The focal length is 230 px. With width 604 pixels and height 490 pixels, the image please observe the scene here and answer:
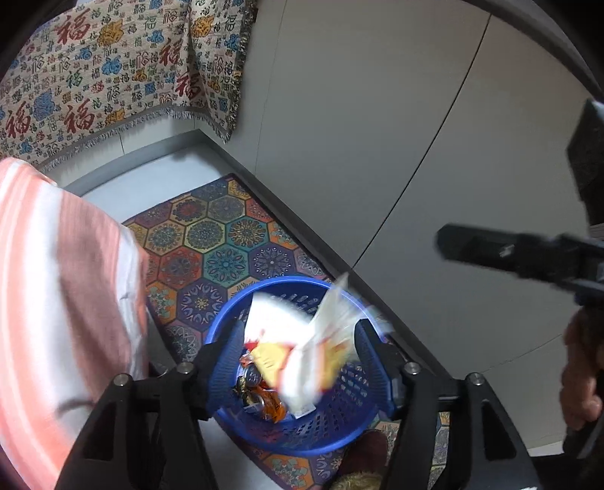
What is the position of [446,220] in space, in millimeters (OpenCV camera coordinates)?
(245, -58, 317)

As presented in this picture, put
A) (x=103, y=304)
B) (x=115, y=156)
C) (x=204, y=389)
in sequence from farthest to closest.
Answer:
(x=115, y=156), (x=103, y=304), (x=204, y=389)

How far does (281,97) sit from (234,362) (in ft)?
1.75

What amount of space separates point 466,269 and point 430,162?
0.19 m

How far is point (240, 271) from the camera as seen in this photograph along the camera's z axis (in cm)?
60.6

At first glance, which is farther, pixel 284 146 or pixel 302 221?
pixel 302 221

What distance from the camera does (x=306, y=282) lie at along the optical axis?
1.164ft

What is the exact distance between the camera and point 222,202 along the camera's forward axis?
72.6 cm

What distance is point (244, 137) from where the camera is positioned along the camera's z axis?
616 millimetres

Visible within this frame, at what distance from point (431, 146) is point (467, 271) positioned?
0.22 m

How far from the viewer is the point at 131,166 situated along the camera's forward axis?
0.70m

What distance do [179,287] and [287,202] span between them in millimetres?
372

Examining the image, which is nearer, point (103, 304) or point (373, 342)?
point (373, 342)

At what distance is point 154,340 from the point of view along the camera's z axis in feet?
1.48

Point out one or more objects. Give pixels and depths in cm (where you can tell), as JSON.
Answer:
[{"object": "crushed paper cup", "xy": [290, 339]}, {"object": "blue plastic basket", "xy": [339, 426]}, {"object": "striped orange table", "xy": [49, 302]}, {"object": "grey cabinet wall", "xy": [377, 132], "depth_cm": 33.3}]

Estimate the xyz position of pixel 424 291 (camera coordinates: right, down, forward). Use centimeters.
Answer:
(26.5, 7.2, 41.9)

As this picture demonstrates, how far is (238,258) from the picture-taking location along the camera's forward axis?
627 mm

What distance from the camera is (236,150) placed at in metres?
0.69
